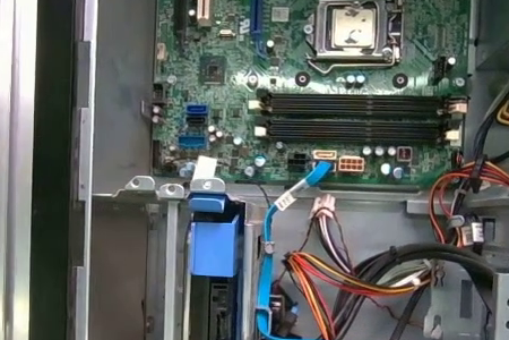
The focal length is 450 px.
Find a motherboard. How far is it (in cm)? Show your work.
Position in the image: (302, 57)
Edge pixels: (155, 68), (467, 68)
Size in pixels = 467 − 155 = 312 px
Actual size ≈ 24.7 cm
Depth = focal length × actual size / size in pixels = 450 × 24.7 / 312 = 35.6 cm
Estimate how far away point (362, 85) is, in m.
0.350
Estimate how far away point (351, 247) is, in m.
0.364
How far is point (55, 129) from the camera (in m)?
0.213
